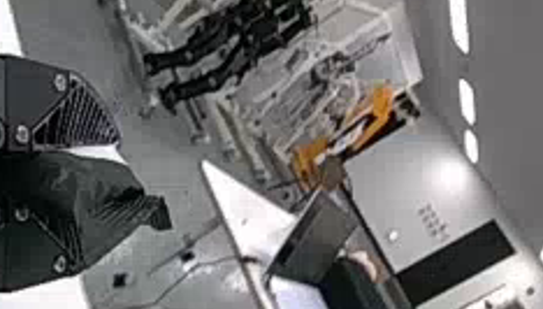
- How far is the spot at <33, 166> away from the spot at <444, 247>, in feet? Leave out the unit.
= 31.5
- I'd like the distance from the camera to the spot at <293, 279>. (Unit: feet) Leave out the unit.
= 4.0
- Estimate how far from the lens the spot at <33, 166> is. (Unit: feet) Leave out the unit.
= 0.5
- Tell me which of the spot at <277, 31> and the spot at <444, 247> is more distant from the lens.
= spot at <444, 247>
